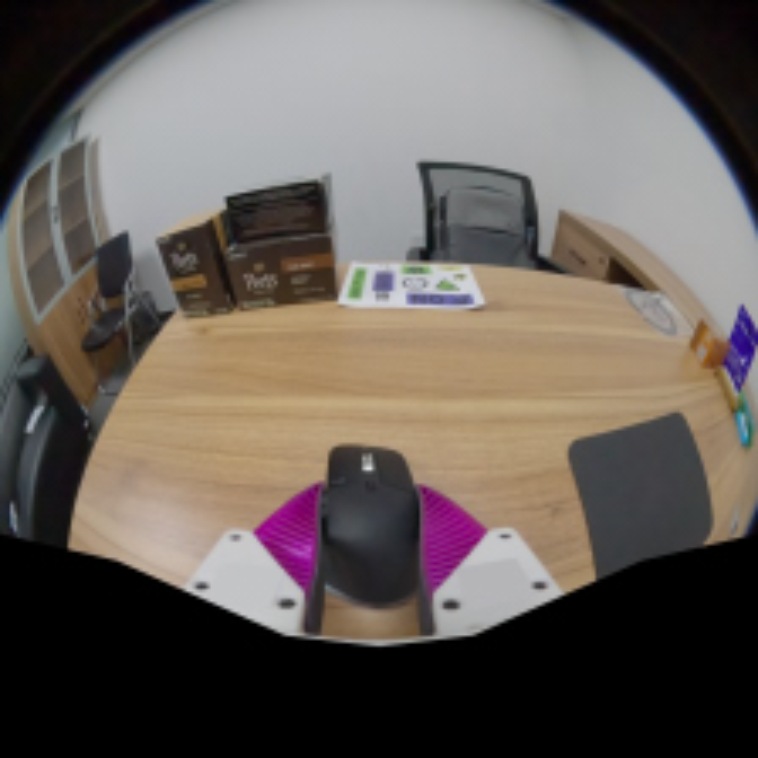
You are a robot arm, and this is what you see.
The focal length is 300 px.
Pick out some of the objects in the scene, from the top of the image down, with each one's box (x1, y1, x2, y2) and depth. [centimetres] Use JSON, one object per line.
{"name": "black office chair", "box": [406, 162, 565, 274], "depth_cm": 73.7}
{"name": "brown coffee box", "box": [156, 210, 233, 315], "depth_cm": 31.1}
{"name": "wooden cabinet", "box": [552, 210, 643, 288], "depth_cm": 93.7}
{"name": "brown coffee box", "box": [227, 230, 338, 308], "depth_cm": 35.1}
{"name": "white sticker sheet", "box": [338, 261, 484, 311], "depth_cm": 42.5}

